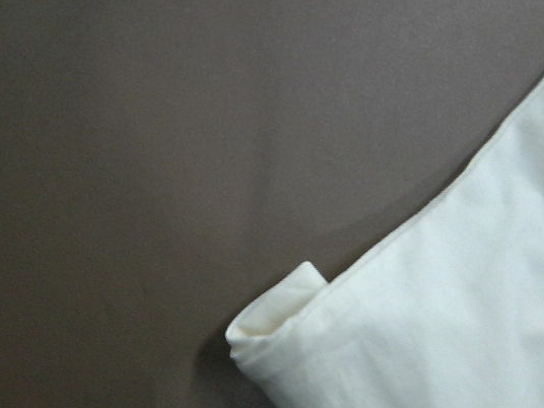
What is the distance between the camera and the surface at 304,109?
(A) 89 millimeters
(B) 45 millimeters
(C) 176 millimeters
(C)
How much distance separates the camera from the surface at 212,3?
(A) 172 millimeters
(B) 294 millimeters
(A)
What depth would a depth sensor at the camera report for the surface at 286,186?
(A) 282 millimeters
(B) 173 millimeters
(B)
